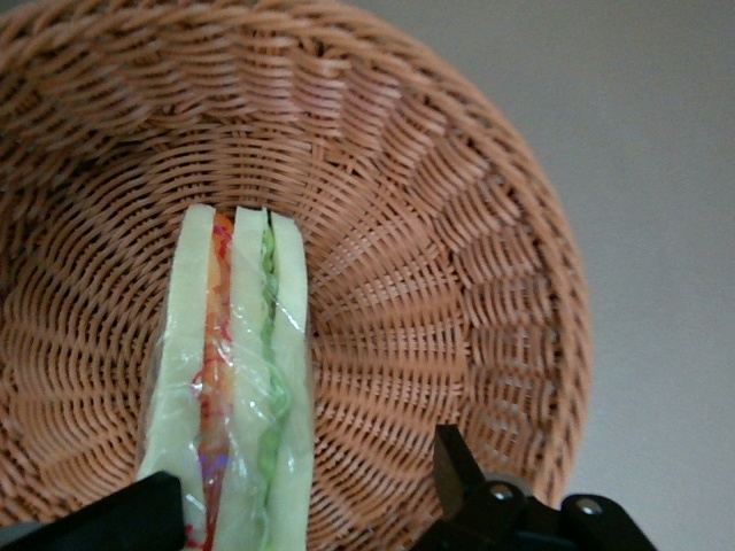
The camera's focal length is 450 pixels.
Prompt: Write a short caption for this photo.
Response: A wrapped sandwich rests in a round woven basket as a black gripper reaches in.

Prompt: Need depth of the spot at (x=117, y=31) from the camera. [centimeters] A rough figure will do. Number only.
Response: 16

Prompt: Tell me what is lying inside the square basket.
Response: The basket is actually round, and a sandwich in clear wrapping is lying in it.

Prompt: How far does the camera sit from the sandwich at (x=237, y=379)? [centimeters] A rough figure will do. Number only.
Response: 14

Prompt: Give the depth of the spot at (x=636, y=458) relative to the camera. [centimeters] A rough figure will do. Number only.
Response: 25

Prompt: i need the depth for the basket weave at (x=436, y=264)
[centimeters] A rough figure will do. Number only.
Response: 21

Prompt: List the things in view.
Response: A plastic-wrapped sandwich, a brown wicker basket, black gripper fingers and a plain grey surface are in view.

